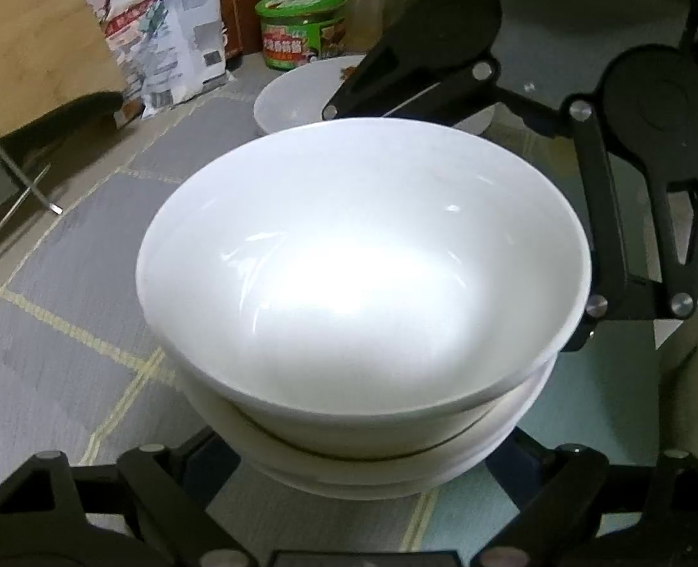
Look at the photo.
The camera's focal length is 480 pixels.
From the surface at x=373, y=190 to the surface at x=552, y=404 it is 0.143m.
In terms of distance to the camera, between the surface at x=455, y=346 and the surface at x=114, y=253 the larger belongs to the surface at x=114, y=253.
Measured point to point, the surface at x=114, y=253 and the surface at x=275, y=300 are 0.205m apart.
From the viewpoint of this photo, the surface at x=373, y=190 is 0.151m away.
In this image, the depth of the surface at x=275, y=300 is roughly 0.149m.
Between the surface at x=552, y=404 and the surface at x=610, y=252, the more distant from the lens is the surface at x=552, y=404.
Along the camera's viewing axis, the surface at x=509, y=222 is 0.130m out.
